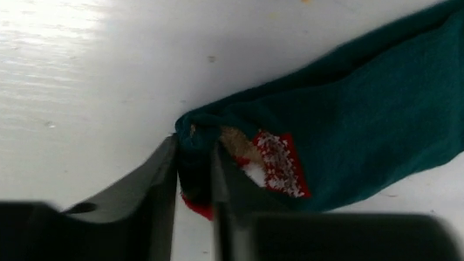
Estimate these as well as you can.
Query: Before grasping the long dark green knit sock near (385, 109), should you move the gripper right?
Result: yes
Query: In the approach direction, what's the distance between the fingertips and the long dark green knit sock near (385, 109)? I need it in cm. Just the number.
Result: 1.7
